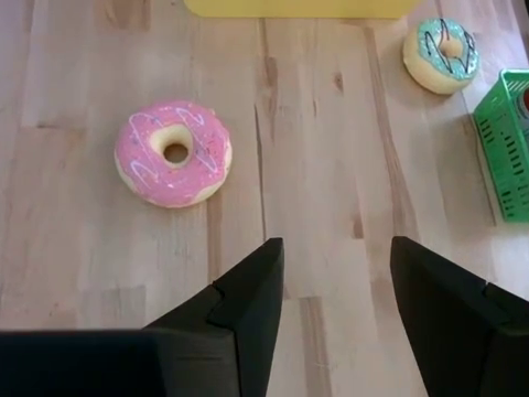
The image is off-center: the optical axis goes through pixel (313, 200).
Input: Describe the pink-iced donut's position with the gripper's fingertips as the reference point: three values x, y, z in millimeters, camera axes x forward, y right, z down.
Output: (155, -113, -70)
